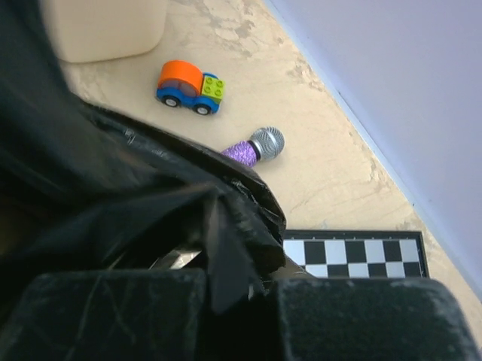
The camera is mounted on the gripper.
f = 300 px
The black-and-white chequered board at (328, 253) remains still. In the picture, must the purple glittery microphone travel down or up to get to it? down
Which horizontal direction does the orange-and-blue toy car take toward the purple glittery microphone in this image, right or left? right
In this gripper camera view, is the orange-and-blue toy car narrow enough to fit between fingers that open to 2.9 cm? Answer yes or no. no
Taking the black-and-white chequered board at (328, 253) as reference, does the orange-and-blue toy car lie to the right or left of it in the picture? left
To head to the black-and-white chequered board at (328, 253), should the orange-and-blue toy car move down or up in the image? down
